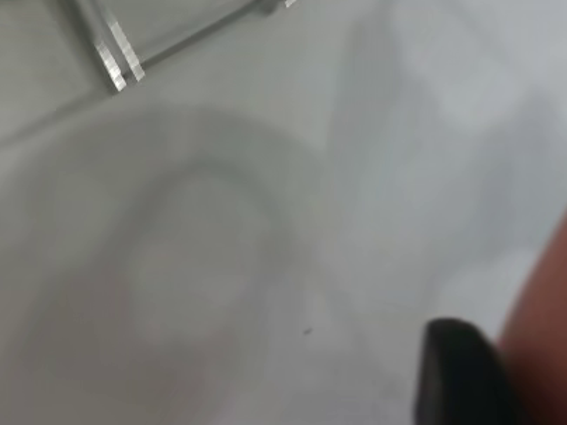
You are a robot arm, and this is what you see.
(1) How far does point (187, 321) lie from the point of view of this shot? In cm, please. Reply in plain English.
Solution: Roughly 25.6 cm.
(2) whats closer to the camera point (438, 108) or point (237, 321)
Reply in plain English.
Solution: Point (237, 321).
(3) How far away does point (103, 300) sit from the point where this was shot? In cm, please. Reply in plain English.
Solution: Somewhere near 23.7 cm.
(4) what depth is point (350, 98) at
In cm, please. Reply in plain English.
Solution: The depth is 32.4 cm.
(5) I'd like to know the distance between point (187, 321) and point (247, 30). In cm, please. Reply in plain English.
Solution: It's about 10.2 cm.
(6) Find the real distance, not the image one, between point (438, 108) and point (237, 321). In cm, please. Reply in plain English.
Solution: Straight line: 14.4 cm.
